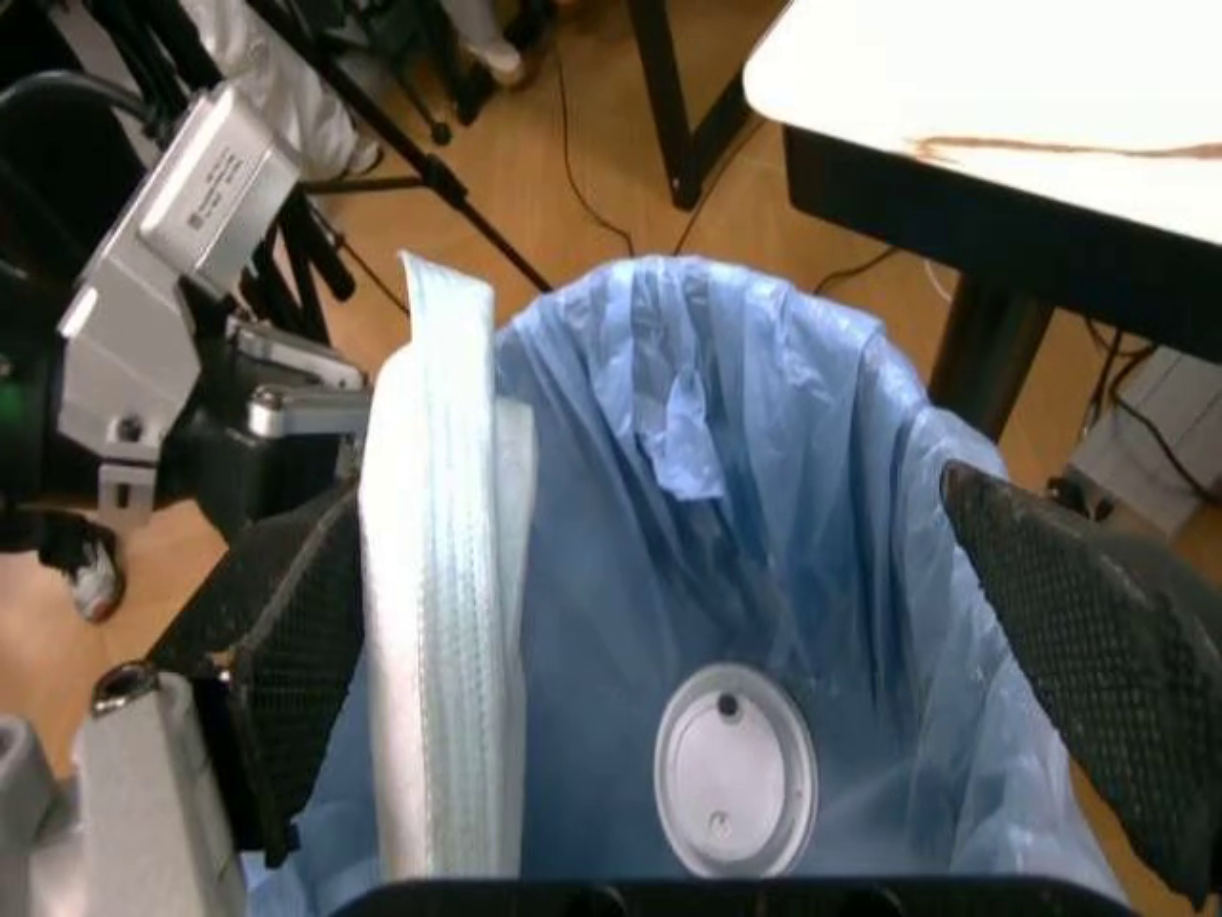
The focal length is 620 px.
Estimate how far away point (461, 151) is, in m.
1.84
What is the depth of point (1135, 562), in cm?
7.9
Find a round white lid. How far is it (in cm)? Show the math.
Position in the image: (736, 747)
Edge pixels: (655, 769), (816, 769)
Span in the image = 816 - 655 = 161 px
Real span ≈ 8.0 cm
Distance = focal length · real span / span in the image = 620 · 8.0 / 161 = 30.8 cm
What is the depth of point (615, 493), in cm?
28.2
